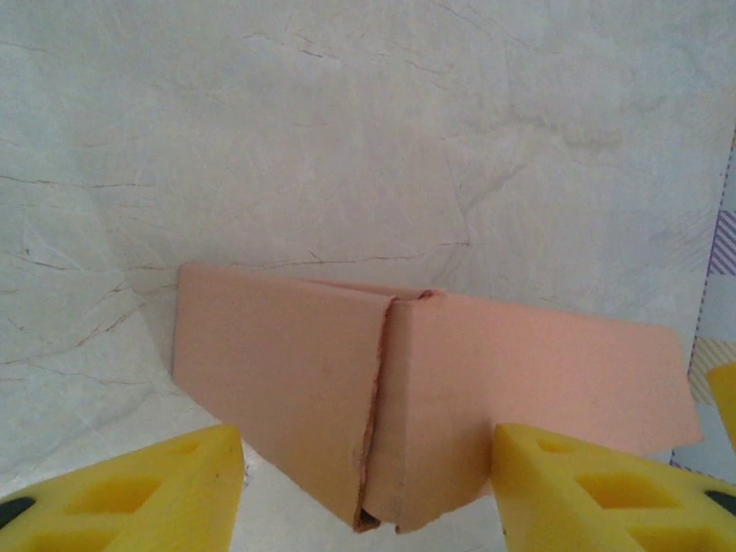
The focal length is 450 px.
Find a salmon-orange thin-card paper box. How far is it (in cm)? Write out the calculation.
Location: (374, 391)
Opposite edges: (420, 527), (447, 293)
Size in pixels = √((447 − 420)² + (527 − 293)²) = 236 px
Actual size ≈ 4.1 cm
Depth = focal length × actual size ÷ size in pixels = 450 × 4.1 ÷ 236 = 7.8 cm
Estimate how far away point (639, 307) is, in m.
0.422
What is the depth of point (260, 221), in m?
0.167
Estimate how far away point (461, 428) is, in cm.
8.4
